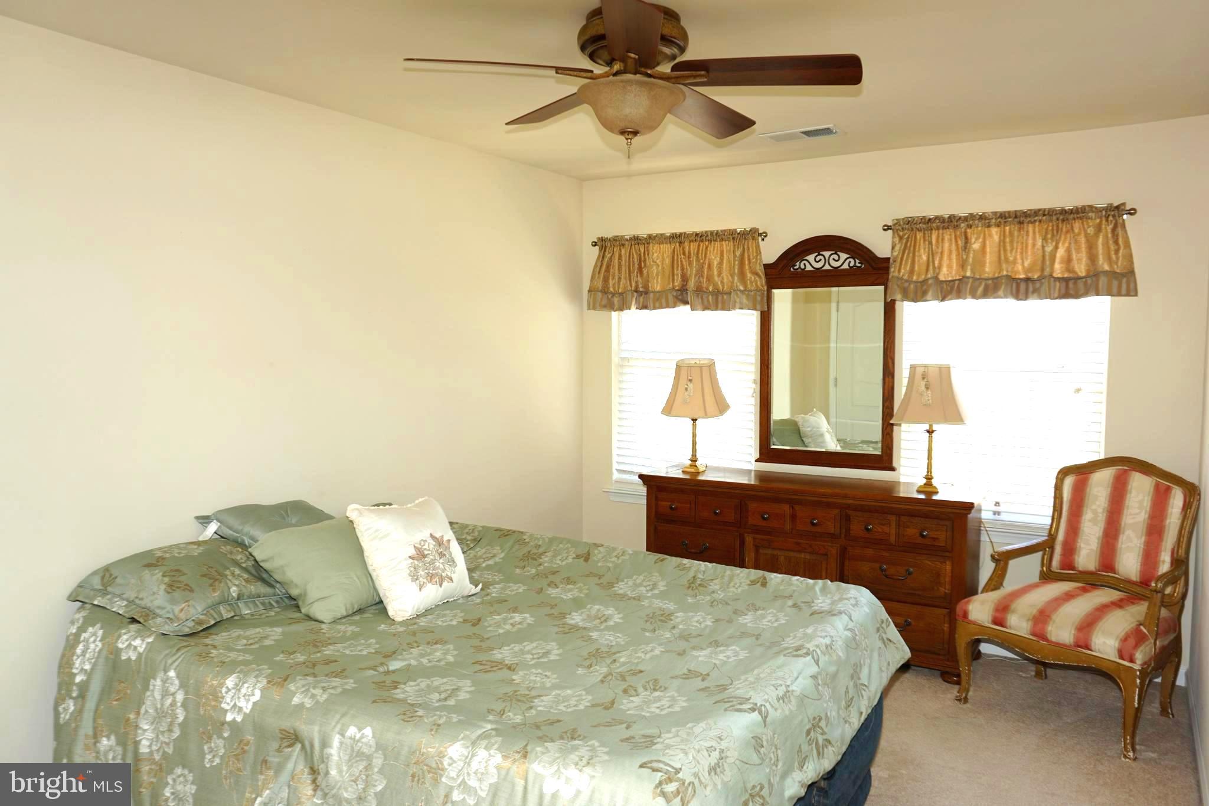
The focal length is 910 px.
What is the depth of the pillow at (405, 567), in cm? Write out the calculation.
Edge pixels: (359, 504), (408, 619)
Actual size ≈ 41.1 cm
Apparent size = sqrt((408 - 359)^2 + (619 - 504)^2) = 125 px
Distance = focal length * actual size / apparent size = 910 * 41.1 / 125 = 299.2 cm
